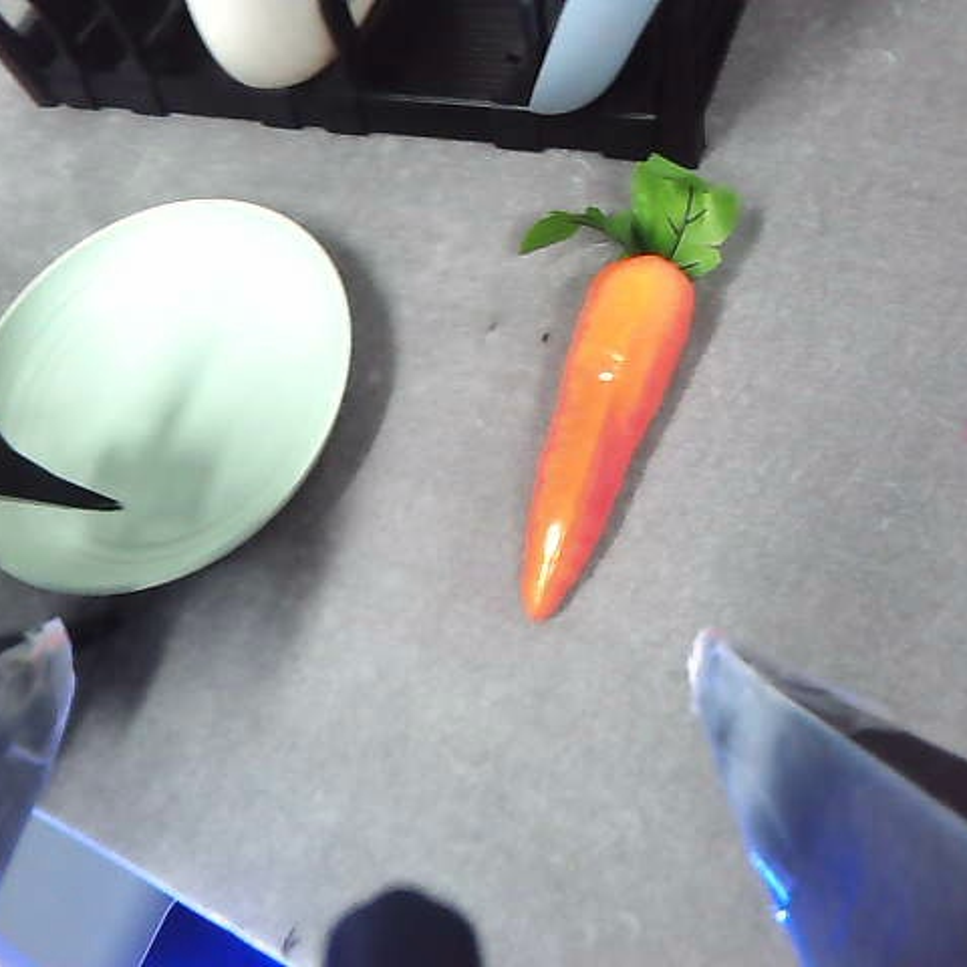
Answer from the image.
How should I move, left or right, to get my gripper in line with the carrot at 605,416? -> Right.
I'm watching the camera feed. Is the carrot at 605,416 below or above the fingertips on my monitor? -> Above.
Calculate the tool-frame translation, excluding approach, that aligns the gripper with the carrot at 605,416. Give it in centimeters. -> Right by 7.9 cm / down by 2.5 cm.
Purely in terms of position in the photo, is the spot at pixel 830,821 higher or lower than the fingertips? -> Lower.
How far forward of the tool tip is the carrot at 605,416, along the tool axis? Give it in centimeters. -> 20.0 cm.
